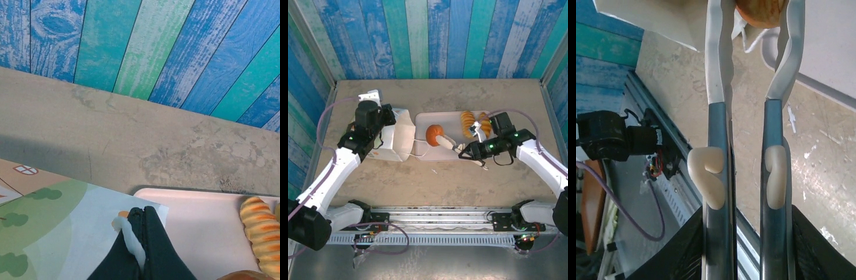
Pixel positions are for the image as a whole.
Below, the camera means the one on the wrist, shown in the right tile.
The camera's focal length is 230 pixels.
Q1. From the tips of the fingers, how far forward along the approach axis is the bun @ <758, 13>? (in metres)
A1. 0.073m

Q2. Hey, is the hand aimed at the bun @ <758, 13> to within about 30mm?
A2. no

